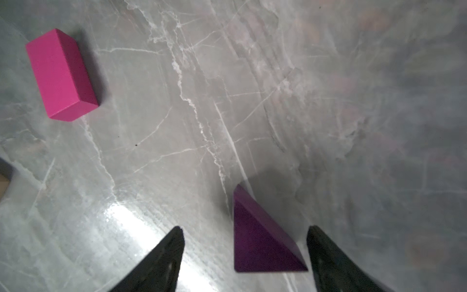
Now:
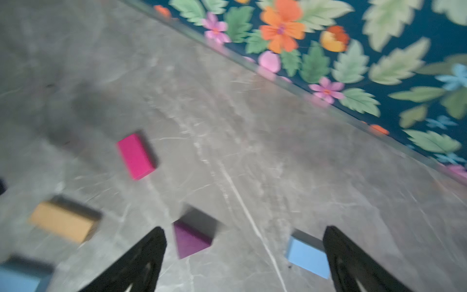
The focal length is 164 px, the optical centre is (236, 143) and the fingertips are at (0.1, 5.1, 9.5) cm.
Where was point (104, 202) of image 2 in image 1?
[17, 151]
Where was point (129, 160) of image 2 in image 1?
[45, 80]
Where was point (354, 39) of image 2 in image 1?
out of view
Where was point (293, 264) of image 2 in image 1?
out of view
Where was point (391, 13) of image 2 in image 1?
out of view
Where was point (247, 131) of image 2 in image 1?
[284, 48]
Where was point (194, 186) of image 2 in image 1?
[164, 147]
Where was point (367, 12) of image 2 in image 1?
out of view
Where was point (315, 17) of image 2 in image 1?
out of view
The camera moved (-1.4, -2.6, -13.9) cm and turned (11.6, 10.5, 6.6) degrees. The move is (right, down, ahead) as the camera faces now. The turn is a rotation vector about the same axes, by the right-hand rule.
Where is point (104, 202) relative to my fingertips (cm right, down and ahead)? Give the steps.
Match in image 1: (17, 151)
Lens distortion: small
Corrected for the turn = (17, 151) rotated by (-11.6, -10.5, -6.6) degrees = (-109, 233)
Parallax in x = -109 - 104 = -213 px
Pixels from centre = -109 - 236 = -345 px
Depth = (focal length · move right - pixels from centre · move ahead) / parallax = (164 · (-1.4) - (-345) · (-13.9)) / (-213) = (-229.6 - 4795.5) / (-213) = -5025.1 / (-213) = 23.6 cm
Right of the camera ≈ -19.0 cm
Down from the camera ≈ 7.8 cm
Offset = (right, down, depth) - fingertips = (-19.0, 7.8, 23.6) - (0.1, 5.1, 9.5) = (-19.1, 2.7, 14.1) cm
Is that point where the fingertips would close? no
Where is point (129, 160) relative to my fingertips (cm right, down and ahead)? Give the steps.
Match in image 1: (45, 80)
Lens distortion: small
Corrected for the turn = (45, 80) rotated by (-11.6, -10.5, -6.6) degrees = (-38, 132)
Parallax in x = -38 - 129 = -167 px
Pixels from centre = -38 - 236 = -274 px
Depth = (focal length · move right - pixels from centre · move ahead) / parallax = (164 · (-1.4) - (-274) · (-13.9)) / (-167) = (-229.6 - 3808.6) / (-167) = -4038.2 / (-167) = 24.2 cm
Right of the camera ≈ -15.8 cm
Down from the camera ≈ 2.2 cm
Offset = (right, down, depth) - fingertips = (-15.8, 2.2, 24.2) - (0.1, 5.1, 9.5) = (-15.9, -2.9, 14.7) cm
Is that point where the fingertips would close? no
